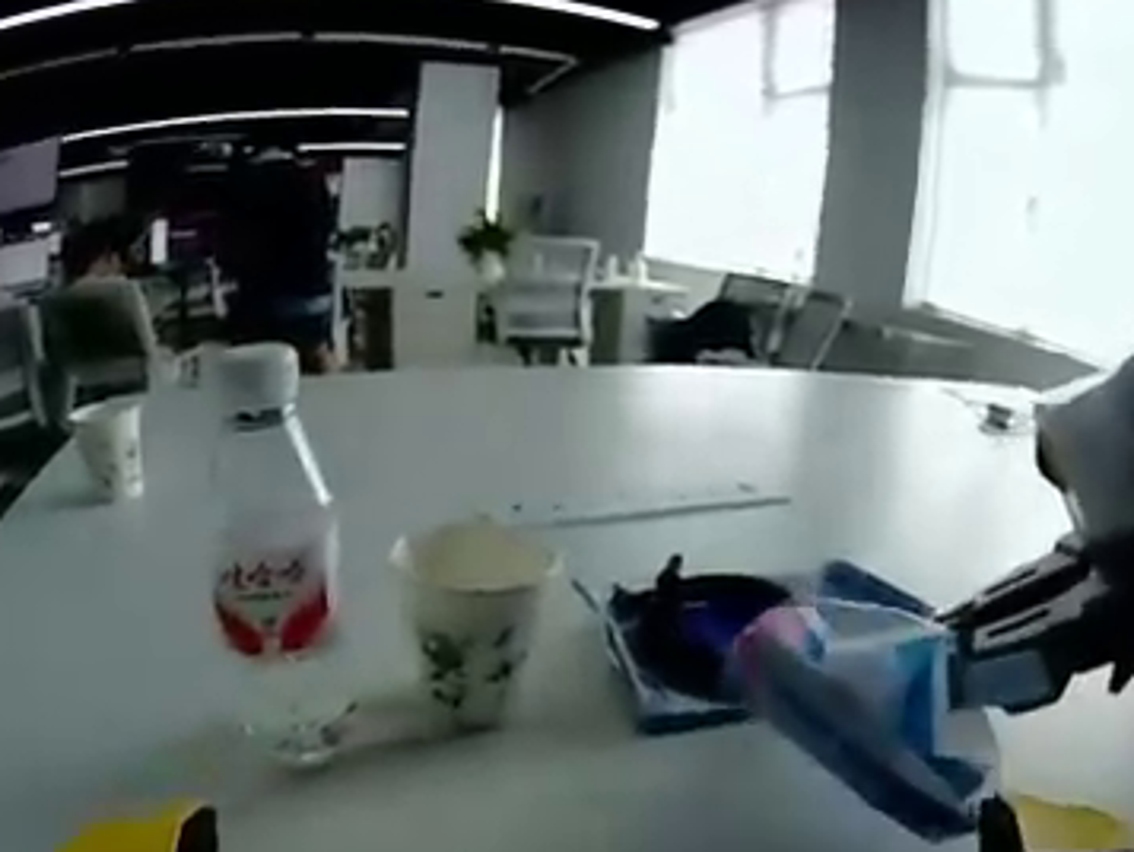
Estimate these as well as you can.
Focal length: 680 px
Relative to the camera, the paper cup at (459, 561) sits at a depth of 13 inches.
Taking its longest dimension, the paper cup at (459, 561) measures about 3 inches.
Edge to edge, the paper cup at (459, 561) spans 2 inches.
